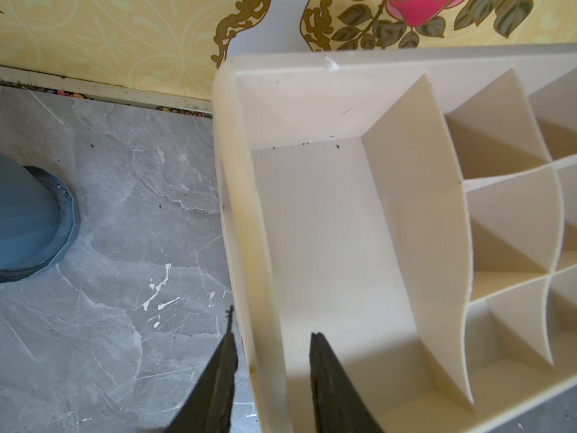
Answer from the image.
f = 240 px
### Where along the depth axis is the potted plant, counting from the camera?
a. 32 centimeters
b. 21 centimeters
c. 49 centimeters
b.

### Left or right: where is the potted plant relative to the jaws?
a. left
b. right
a.

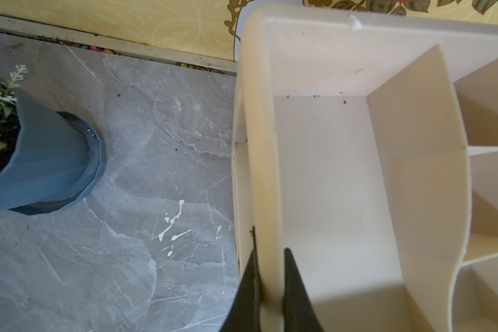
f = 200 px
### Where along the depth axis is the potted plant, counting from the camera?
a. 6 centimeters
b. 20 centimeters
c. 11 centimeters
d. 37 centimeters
b.

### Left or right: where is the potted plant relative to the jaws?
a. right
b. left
b.

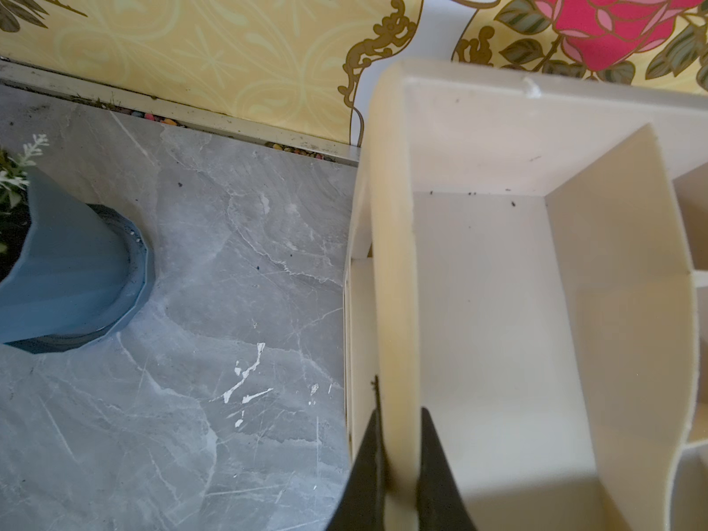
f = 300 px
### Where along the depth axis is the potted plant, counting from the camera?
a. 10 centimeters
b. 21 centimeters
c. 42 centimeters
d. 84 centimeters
b.

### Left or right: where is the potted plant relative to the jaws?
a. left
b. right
a.

